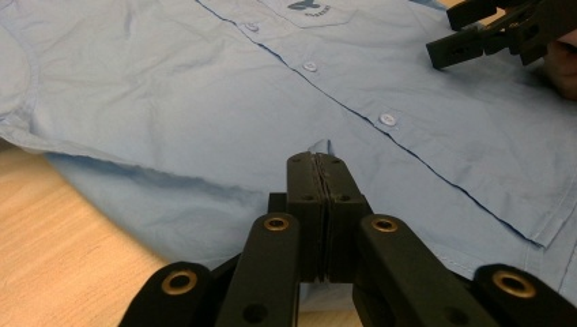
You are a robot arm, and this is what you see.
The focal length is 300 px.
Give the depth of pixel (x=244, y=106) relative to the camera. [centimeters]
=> 20.2 centimeters
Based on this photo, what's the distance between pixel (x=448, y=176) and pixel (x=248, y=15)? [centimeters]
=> 22.7 centimeters
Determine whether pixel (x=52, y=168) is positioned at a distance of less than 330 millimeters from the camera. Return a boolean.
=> true
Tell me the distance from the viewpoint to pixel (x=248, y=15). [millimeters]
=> 283 millimeters
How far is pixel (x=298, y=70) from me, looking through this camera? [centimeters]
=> 23.5 centimeters
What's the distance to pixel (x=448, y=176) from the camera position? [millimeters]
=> 182 millimeters
